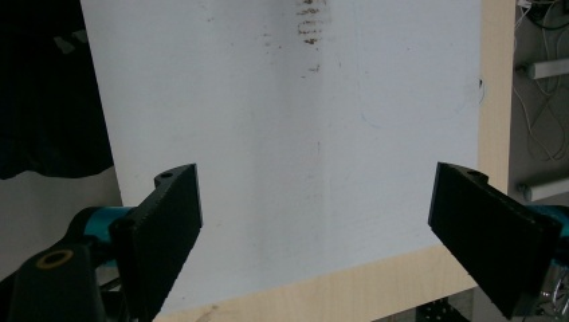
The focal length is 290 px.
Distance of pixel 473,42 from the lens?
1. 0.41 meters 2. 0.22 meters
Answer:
1. 0.41 meters
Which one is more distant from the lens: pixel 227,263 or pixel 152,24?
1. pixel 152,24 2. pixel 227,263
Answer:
2. pixel 227,263
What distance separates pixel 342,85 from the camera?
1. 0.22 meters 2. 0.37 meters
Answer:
2. 0.37 meters
